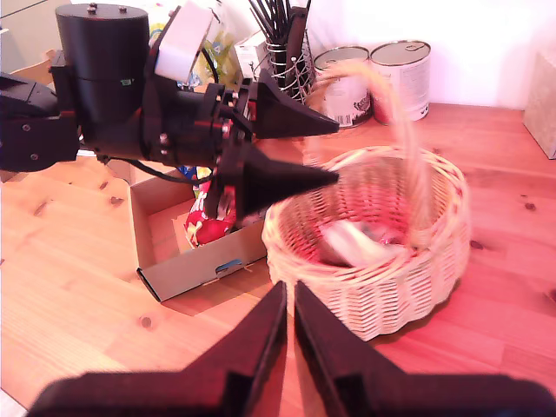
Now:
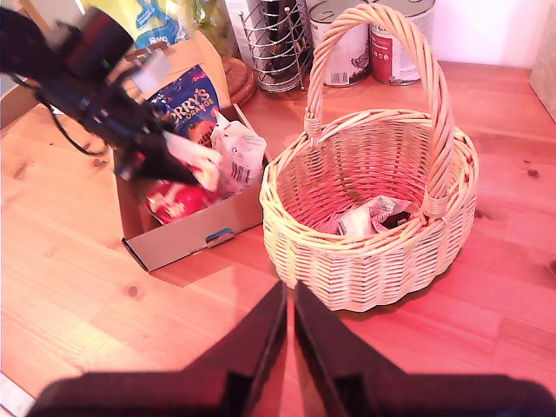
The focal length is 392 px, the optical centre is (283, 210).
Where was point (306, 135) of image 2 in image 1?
hidden
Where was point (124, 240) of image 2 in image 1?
[139, 270]
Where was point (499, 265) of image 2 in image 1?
[500, 294]
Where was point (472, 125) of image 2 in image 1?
[470, 162]
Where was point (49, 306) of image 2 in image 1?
[65, 337]
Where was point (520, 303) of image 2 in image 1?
[522, 330]
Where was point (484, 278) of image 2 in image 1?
[486, 306]
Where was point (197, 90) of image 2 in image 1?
hidden
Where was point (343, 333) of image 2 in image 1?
on the gripper
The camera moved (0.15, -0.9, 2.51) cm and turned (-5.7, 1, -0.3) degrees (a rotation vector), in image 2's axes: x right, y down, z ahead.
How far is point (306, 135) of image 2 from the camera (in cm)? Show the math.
Same point in image 1: hidden, so can't triangulate
Depth by eye: about 42.1 cm
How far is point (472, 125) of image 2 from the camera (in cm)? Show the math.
Same point in image 1: (470, 162)
Lens distortion: small
Corrected for the turn = (470, 162) rotated by (5.7, -1, 0.3) degrees = (465, 123)
Disparity in x = 465 - 472 = -7 px, too small to triangulate
Depth by eye: about 56.8 cm
